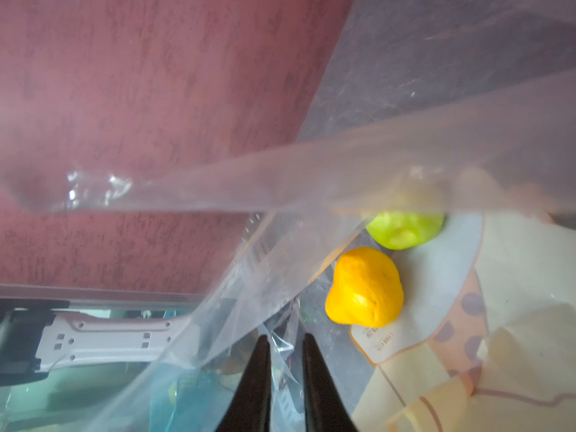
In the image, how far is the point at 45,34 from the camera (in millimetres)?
357

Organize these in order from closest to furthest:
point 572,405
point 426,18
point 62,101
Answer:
point 572,405
point 426,18
point 62,101

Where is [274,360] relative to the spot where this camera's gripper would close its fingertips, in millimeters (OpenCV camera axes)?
(-21, 156, 276)

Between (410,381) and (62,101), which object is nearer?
(410,381)

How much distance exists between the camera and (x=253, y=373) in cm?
7.4

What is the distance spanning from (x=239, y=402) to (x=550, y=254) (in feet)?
0.776

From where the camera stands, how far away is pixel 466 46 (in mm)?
257

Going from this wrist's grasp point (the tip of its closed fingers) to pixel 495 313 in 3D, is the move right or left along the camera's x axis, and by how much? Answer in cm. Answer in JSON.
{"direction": "right", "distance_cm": 16.9}

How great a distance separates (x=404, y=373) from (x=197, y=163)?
0.504m

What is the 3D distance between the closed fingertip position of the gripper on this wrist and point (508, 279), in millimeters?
204

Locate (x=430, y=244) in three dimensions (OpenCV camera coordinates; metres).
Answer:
(0.146, 0.027, 0.253)

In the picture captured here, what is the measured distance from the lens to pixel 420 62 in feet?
0.986

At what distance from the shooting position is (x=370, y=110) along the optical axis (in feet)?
1.175

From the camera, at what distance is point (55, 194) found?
46.7 centimetres

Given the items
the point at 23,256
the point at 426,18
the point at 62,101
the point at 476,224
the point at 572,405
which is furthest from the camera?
the point at 23,256

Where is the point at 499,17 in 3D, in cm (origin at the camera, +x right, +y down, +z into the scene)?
(20.6, -18.1, 23.6)

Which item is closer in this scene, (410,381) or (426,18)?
(410,381)

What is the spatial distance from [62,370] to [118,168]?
0.335 metres

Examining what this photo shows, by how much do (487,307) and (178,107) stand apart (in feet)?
1.771

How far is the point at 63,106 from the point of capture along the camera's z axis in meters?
0.406

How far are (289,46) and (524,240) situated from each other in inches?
19.28

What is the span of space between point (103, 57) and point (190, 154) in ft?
0.667

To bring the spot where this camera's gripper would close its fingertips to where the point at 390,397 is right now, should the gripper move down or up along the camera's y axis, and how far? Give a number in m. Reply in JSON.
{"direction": "down", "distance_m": 0.128}

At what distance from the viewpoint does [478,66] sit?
24.4cm

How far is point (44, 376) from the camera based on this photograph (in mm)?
285

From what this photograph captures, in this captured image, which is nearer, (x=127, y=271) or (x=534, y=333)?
(x=534, y=333)

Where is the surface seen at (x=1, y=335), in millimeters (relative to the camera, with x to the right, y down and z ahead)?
(-346, 135, 288)
